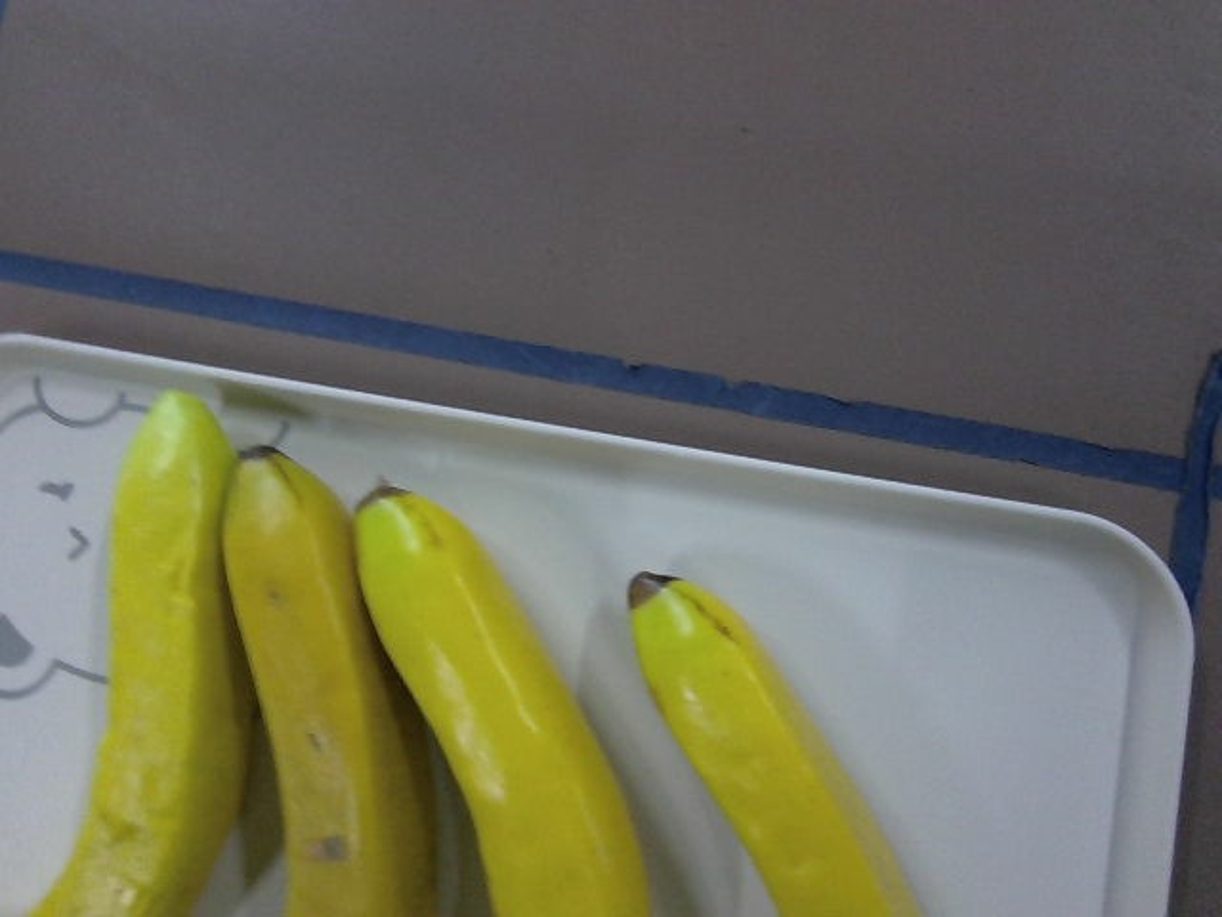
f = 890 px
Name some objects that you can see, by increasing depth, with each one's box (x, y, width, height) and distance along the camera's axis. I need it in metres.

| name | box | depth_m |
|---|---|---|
| yellow banana | [628, 573, 292, 344] | 0.213 |
| yellow banana | [355, 487, 294, 430] | 0.218 |
| yellow banana | [223, 447, 214, 470] | 0.227 |
| yellow banana | [32, 392, 220, 525] | 0.236 |
| white tray | [0, 336, 1193, 581] | 0.249 |

